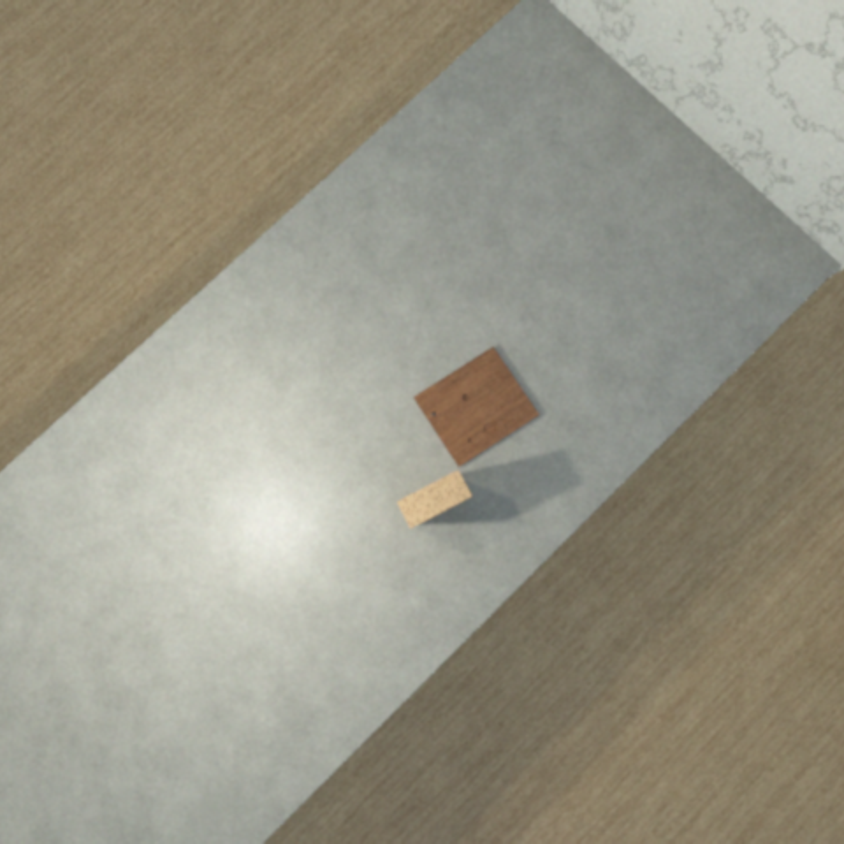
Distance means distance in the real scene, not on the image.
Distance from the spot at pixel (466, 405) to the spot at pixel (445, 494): 26 centimeters
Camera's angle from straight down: 7°
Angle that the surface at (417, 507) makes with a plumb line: 90°
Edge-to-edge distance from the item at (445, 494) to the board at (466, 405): 2 centimeters
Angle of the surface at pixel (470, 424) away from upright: 90°
